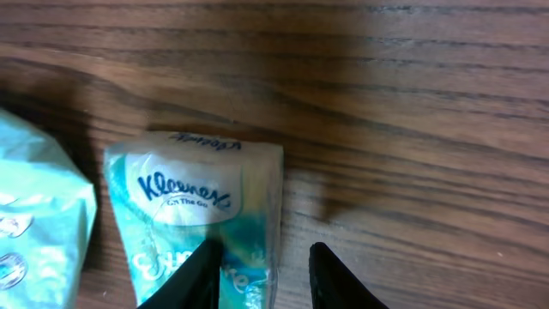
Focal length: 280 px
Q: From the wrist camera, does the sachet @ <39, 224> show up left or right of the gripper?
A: Left, no doubt.
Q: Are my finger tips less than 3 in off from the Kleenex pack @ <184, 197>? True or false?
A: true
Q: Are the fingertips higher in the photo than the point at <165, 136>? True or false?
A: False.
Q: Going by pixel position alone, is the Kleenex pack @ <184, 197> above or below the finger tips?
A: The Kleenex pack @ <184, 197> appears above the finger tips in the image.
